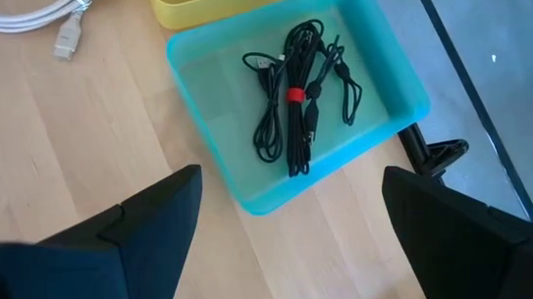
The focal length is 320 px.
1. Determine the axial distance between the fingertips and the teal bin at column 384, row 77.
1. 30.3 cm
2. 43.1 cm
1
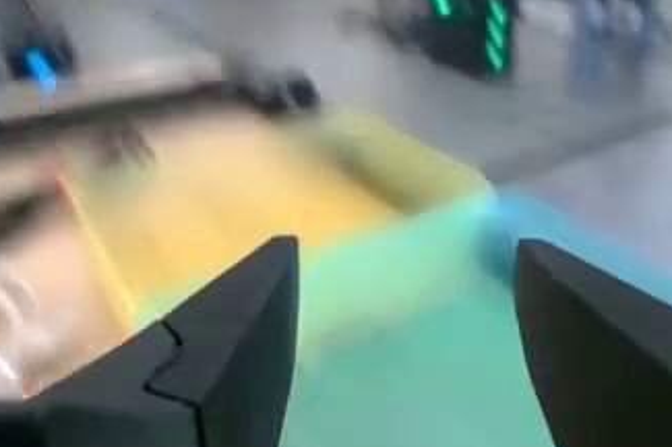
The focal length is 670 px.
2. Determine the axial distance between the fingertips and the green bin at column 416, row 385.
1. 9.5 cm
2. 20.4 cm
2
